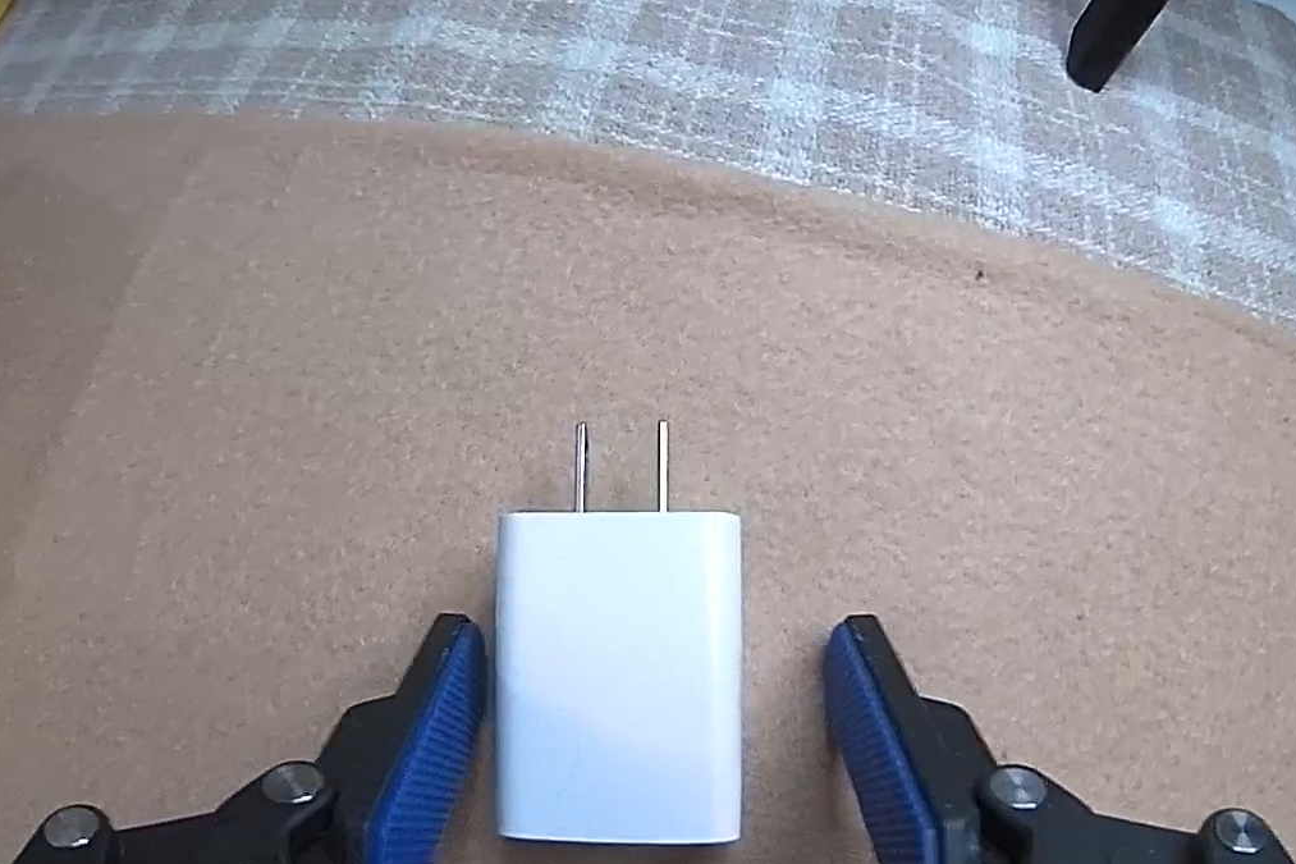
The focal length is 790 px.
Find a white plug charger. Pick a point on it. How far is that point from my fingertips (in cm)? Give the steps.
Where the fingertips would meet: pixel (659, 646), depth: about 12.9 cm
White plug charger: pixel (617, 645), depth: about 10.2 cm
Ahead = object depth - fingertip depth = 10.2 - 12.9 = -2.7 cm
Right of the fingertips: about -0.6 cm
Down from the fingertips: about -0.8 cm
Total distance = sqrt(ahead^2 + right^2 + down^2) = sqrt((-2.7)^2 + (-0.6)^2 + (-0.8)^2) = 2.9 cm
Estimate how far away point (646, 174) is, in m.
0.154
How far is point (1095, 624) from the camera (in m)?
0.122
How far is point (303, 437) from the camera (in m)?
0.139
